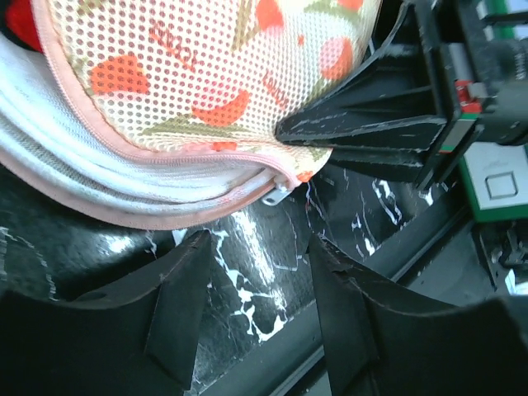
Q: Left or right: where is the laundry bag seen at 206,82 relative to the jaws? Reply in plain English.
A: With respect to the fingers, the laundry bag seen at 206,82 is located on the left.
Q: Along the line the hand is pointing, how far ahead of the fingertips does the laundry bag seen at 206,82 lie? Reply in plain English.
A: In the pointing direction, the distance still to close between the jaws and the laundry bag seen at 206,82 is 1.9 inches.
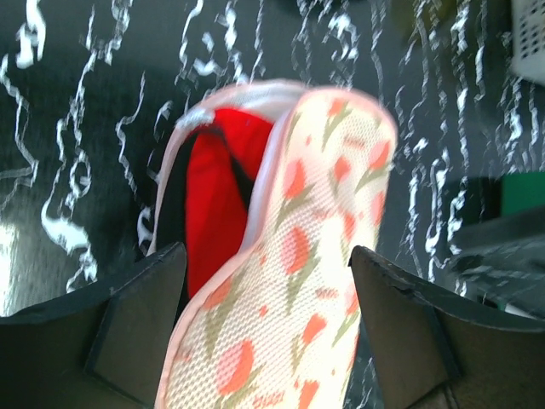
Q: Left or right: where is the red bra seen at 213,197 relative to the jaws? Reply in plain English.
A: With respect to the fingers, the red bra seen at 213,197 is located on the left.
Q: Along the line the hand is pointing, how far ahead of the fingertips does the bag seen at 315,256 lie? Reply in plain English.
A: In the pointing direction, the distance still to close between the jaws and the bag seen at 315,256 is 1.4 inches.
